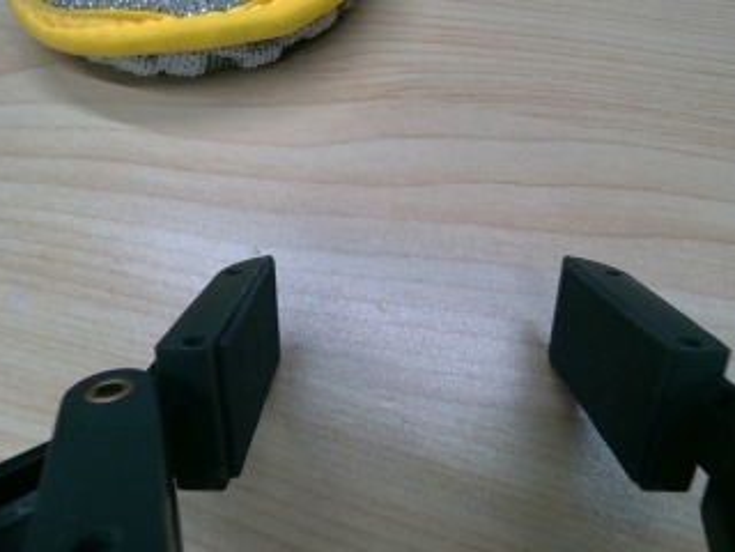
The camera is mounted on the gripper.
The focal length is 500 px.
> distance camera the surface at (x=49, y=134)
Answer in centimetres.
It's 13.9 cm away.
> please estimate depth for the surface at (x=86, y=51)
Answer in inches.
Maybe 5.3 in.
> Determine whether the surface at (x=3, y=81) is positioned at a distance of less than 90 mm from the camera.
no
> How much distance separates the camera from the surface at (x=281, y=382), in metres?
The depth is 0.103 m.
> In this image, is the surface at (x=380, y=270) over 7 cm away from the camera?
yes
